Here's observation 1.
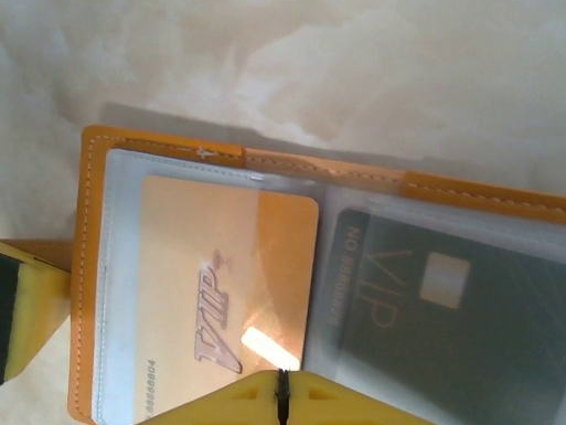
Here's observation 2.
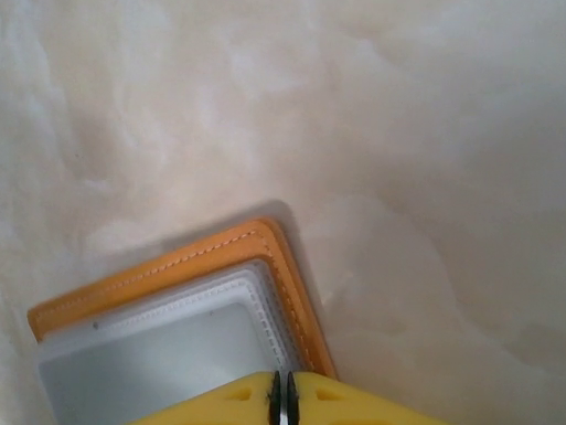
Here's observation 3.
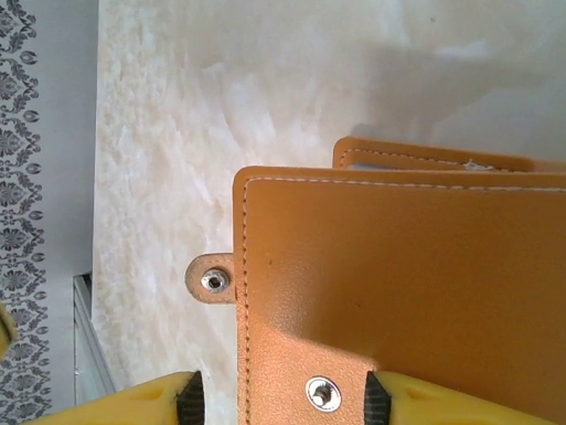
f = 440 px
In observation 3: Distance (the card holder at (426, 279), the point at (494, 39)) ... 2.2 inches
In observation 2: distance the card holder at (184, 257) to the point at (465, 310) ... 2.8 inches
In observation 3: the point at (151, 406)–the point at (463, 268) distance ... 2.5 inches
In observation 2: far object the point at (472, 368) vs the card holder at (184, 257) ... the card holder at (184, 257)
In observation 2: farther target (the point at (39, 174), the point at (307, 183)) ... the point at (39, 174)
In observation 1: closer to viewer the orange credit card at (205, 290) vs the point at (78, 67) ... the orange credit card at (205, 290)
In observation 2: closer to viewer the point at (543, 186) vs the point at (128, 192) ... the point at (543, 186)
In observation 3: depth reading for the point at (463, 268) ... 3.3 inches
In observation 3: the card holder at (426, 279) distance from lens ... 3.4 inches
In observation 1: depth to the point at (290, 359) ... 4.4 inches
